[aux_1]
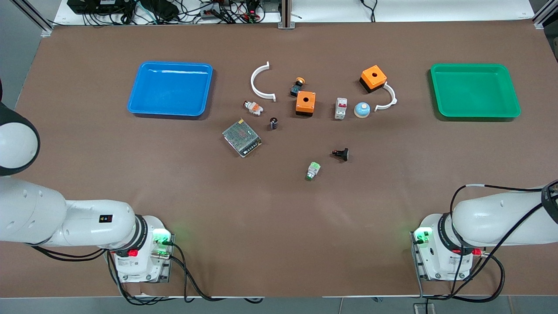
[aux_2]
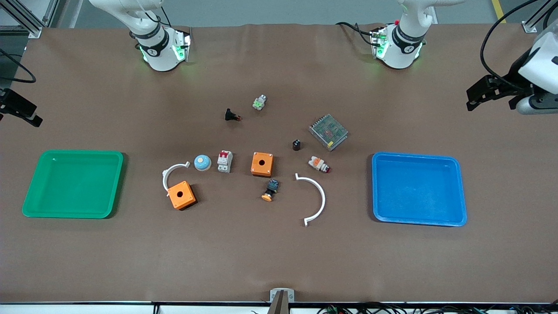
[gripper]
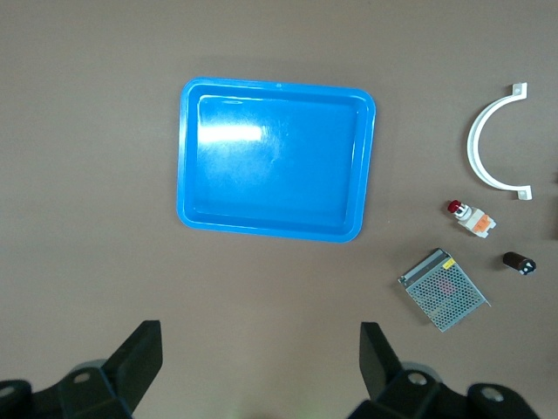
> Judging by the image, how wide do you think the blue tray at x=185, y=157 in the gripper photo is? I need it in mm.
333 mm.
